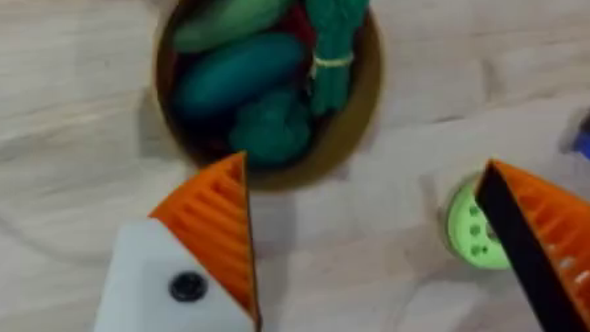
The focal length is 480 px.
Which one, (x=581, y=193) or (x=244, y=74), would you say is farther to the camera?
(x=581, y=193)

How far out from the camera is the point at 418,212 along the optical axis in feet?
1.420

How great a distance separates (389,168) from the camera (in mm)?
422

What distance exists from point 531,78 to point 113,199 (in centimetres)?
37.1

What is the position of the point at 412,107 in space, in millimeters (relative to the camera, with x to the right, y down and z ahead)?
(98, -49, 421)

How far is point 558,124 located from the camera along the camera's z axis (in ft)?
1.506

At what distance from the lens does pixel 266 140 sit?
31.3 cm

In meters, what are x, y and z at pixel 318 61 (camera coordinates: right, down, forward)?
(0.014, -0.066, 0.312)

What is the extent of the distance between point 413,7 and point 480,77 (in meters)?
0.086

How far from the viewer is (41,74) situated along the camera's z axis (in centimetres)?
34.3

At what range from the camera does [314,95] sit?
326 millimetres

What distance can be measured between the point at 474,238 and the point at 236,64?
26.1cm

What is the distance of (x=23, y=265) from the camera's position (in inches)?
13.90

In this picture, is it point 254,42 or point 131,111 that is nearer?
point 254,42

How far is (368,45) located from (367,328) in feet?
0.821

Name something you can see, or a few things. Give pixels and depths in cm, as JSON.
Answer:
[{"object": "vegetable", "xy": [241, 72], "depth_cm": 29.9}, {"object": "bucket", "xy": [267, 68], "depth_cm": 30.3}]

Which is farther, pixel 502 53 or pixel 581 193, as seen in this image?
pixel 581 193

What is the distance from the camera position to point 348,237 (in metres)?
0.419
